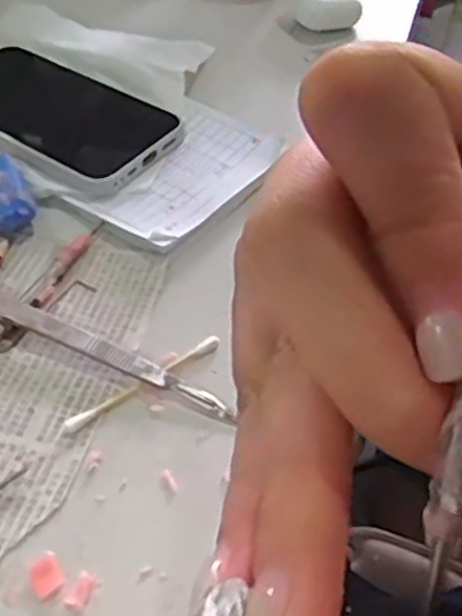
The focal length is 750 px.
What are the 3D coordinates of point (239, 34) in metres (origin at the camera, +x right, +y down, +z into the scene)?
(0.006, -0.198, 0.515)

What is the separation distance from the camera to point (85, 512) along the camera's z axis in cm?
27.9

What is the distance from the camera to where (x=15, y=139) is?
39.5 centimetres

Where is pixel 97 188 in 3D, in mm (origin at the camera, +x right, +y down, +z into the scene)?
(-68, -63, 377)

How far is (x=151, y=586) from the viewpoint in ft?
0.87

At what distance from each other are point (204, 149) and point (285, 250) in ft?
0.99

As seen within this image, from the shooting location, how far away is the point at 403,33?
0.68 metres

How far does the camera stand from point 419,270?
0.367 feet

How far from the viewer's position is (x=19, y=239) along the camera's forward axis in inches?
14.50

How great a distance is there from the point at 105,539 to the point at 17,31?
346mm

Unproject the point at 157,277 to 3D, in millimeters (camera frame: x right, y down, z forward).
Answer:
(-34, -16, 350)

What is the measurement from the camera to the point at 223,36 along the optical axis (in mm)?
511

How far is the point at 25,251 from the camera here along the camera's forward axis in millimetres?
363

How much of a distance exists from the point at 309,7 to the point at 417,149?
43.3 centimetres

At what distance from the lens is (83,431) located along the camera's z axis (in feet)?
0.99

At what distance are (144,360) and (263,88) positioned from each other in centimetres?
24.5
